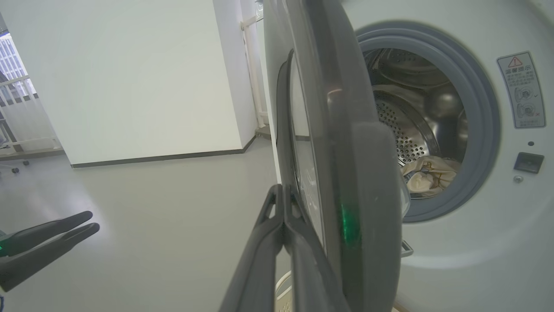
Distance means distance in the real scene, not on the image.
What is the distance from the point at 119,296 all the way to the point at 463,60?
1044 mm

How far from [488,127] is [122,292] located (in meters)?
1.024

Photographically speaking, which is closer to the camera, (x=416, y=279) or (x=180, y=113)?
(x=416, y=279)

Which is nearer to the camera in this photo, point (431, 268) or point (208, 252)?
point (431, 268)

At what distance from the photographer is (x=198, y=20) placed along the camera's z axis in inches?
49.05

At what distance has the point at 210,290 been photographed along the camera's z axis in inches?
27.48

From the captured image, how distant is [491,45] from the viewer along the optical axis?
220mm

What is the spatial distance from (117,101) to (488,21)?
1956mm

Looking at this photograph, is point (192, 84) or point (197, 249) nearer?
point (197, 249)

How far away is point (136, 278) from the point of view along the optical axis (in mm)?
766

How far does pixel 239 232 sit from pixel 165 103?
114.5 centimetres

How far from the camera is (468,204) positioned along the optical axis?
0.969 ft

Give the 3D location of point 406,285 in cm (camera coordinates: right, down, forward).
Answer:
(26.2, 22.4, 41.3)

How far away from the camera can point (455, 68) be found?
253 mm

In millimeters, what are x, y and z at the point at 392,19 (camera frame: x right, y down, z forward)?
(168, -216, 292)

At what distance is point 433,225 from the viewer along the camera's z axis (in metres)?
0.348

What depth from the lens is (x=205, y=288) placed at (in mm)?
708

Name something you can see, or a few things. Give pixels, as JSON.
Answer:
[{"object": "perforated steel drum", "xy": [402, 125]}, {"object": "grey rubber ring", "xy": [480, 129]}]
